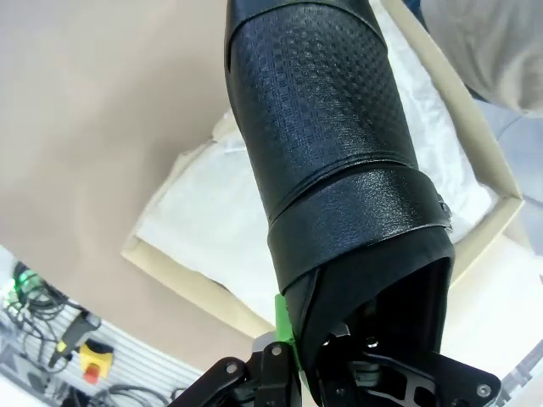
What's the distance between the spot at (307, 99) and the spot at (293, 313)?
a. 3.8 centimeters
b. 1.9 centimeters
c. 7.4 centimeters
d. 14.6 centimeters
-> c
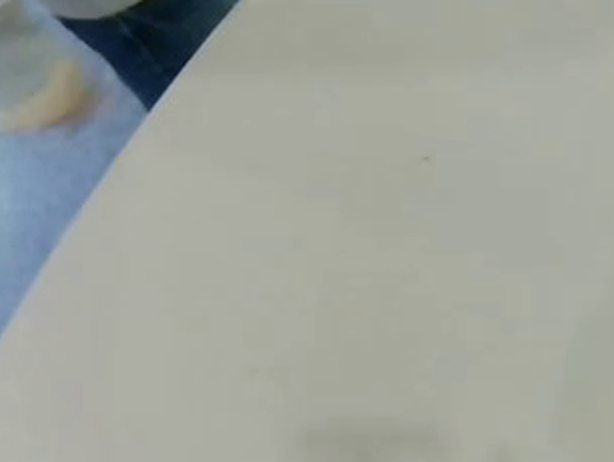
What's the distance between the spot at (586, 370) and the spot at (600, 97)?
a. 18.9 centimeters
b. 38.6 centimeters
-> a
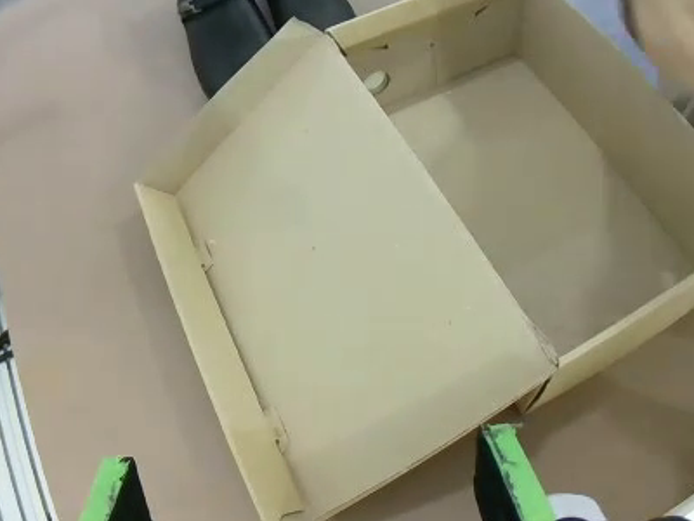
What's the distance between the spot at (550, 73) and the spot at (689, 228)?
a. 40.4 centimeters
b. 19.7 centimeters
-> b
